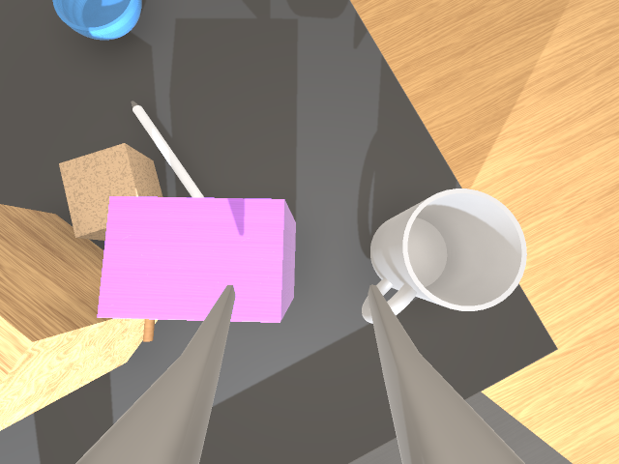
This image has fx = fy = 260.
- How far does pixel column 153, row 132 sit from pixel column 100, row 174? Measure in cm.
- approximately 6.5 cm
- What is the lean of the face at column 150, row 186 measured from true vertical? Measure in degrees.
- approximately 0°
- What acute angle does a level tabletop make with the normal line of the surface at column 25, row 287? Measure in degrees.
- approximately 0°
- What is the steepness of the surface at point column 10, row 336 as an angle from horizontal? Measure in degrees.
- approximately 0°
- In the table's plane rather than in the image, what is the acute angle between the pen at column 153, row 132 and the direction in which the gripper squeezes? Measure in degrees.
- approximately 54°
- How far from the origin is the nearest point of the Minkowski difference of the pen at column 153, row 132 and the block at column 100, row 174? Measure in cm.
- approximately 1.3 cm
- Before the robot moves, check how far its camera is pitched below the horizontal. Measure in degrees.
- approximately 84°
